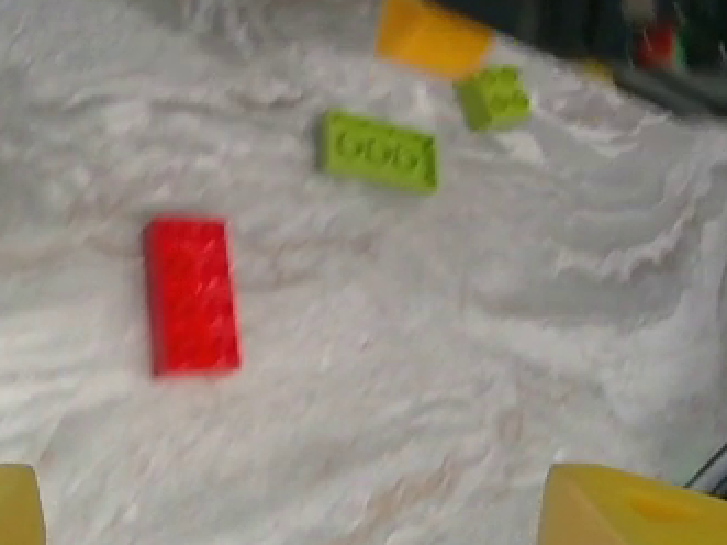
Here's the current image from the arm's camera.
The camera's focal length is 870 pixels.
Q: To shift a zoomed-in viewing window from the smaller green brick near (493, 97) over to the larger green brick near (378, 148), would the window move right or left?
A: left
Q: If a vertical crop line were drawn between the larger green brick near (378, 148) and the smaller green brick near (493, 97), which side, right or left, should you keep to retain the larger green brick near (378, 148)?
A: left
